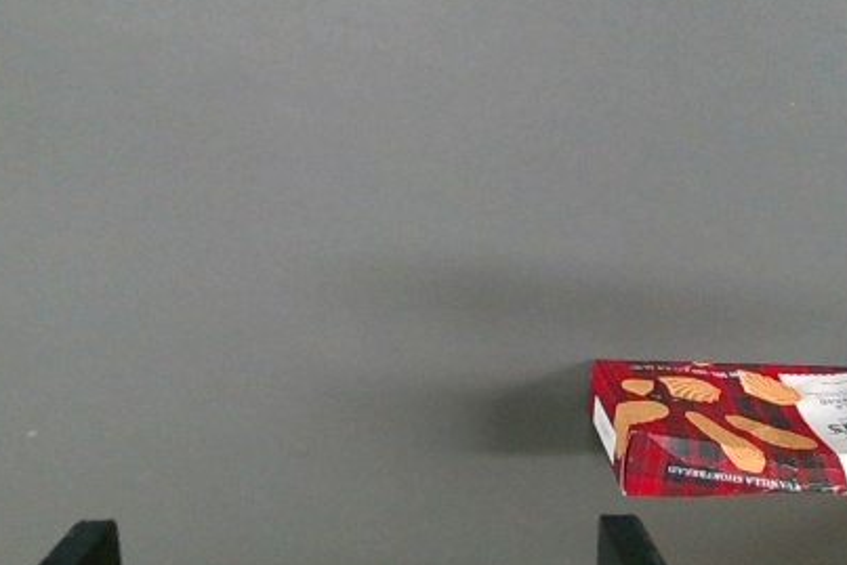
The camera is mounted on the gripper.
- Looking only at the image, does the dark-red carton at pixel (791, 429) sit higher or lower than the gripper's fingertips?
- Higher.
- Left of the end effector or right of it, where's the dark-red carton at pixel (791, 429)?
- Right.
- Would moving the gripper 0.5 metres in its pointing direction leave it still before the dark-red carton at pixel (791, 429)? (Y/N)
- N.
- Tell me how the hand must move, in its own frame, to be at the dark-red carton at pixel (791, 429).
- Right 0.240 metres; down 0.099 metres; forward 0.310 metres.
